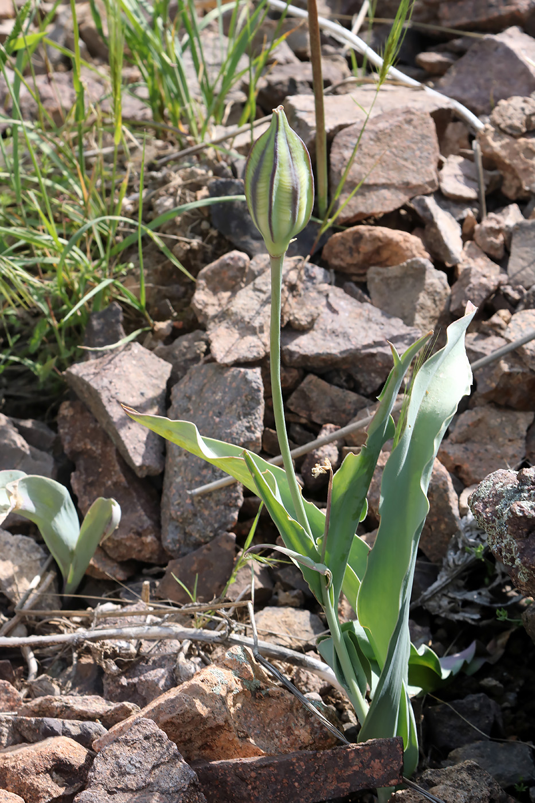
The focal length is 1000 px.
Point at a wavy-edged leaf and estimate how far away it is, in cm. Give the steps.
Pixel: (411, 487)
Edges: (379, 660), (469, 313)
Size in pixels = sqrt((469 - 379)^2 + (660 - 313)^2) = 358 px
Actual size ≈ 13.8 cm
Depth = focal length * actual size / size in pixels = 1000 * 13.8 / 358 = 38.5 cm
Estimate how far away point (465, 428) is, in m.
0.547
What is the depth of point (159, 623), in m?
0.472
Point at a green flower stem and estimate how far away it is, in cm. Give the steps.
Pixel: (278, 389)
Edges: (272, 256), (310, 536)
Size in pixels = sqrt((310 - 272)^2 + (536 - 256)^2) = 283 px
Actual size ≈ 10.4 cm
Depth = focal length * actual size / size in pixels = 1000 * 10.4 / 283 = 36.7 cm
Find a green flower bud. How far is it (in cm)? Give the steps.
Pixel: (278, 184)
Edges: (278, 106), (278, 255)
Size in pixels = 255 - 106 = 149 px
Actual size ≈ 5.0 cm
Depth = focal length * actual size / size in pixels = 1000 * 5.0 / 149 = 33.6 cm
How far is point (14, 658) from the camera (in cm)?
50.3
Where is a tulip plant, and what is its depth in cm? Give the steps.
Pixel: (332, 530)
Edges: (280, 106), (405, 771)
Size in pixels = sqrt((405 - 280)^2 + (771 - 106)^2) = 677 px
Actual size ≈ 26.2 cm
Depth = focal length * actual size / size in pixels = 1000 * 26.2 / 677 = 38.7 cm
